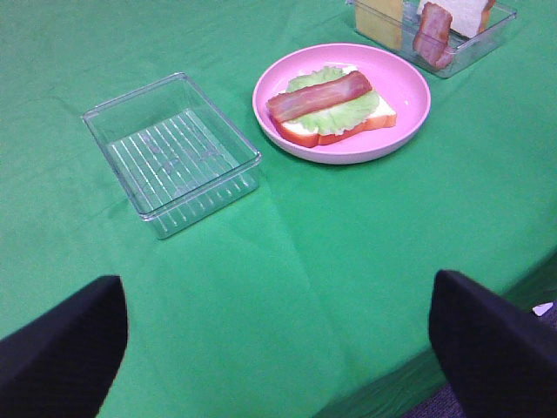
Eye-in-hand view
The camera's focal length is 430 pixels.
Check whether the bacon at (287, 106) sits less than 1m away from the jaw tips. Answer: yep
